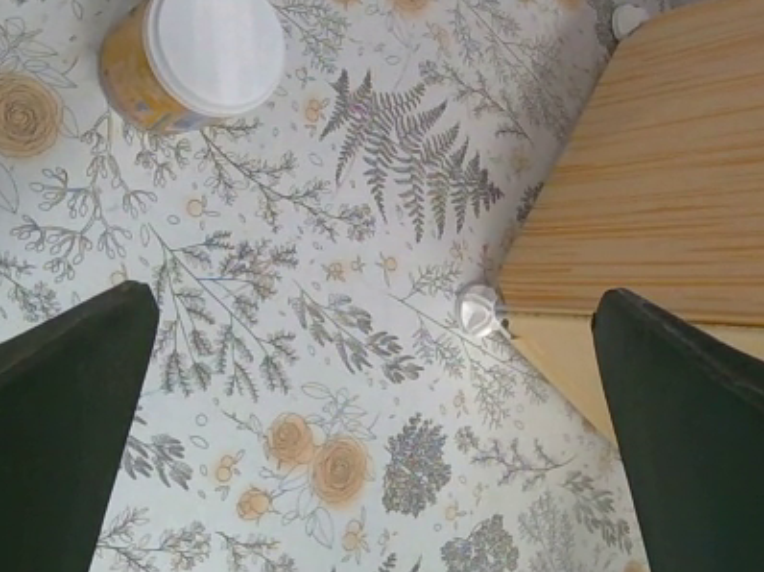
- I need the distance between the fingertips and the white lid at (215, 45). (Unit: m) Answer in a sentence.
- From the fingertips, the distance to the white lid at (215, 45) comes to 0.211 m.
